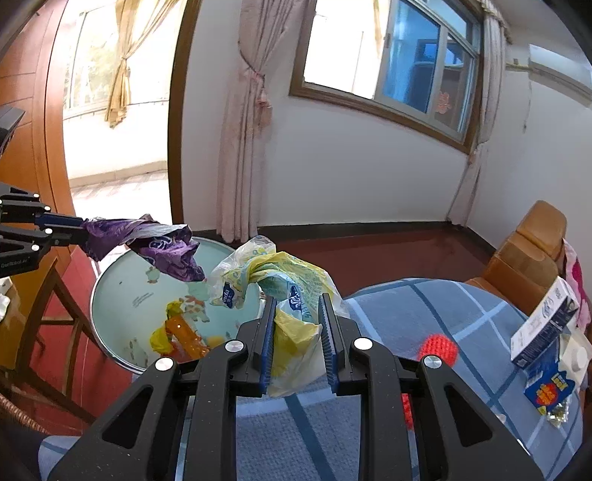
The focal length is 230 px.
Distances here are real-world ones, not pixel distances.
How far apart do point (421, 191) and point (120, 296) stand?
2.023 meters

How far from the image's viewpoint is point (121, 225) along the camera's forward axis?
0.558 feet

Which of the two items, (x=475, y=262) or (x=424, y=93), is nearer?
(x=424, y=93)

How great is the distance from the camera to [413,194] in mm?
1706

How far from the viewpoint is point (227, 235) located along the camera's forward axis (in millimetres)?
1143

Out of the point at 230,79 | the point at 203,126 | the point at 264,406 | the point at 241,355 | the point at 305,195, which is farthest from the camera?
the point at 305,195

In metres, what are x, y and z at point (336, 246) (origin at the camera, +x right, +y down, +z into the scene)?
(0.275, 0.038, 1.552)

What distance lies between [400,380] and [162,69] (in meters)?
2.956

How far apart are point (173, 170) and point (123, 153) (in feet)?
6.137

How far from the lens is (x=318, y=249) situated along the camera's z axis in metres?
1.473

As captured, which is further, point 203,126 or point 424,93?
point 424,93

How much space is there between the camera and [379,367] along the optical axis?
0.061m

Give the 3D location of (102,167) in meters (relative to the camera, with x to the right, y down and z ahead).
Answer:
(-2.295, -0.874, 1.932)

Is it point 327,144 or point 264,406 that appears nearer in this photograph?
point 264,406

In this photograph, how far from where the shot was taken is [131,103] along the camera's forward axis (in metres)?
1.753

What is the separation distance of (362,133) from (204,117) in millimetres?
889

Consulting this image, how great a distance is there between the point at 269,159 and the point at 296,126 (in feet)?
0.737

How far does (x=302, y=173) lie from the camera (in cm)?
126.4

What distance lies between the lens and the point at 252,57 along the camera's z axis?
0.733m

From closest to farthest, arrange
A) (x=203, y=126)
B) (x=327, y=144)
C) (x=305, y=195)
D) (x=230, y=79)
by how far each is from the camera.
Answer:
(x=230, y=79), (x=203, y=126), (x=327, y=144), (x=305, y=195)

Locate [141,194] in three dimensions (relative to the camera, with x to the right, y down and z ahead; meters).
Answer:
(-1.441, -0.433, 1.801)

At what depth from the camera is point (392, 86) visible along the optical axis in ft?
3.905

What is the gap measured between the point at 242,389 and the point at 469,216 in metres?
2.688
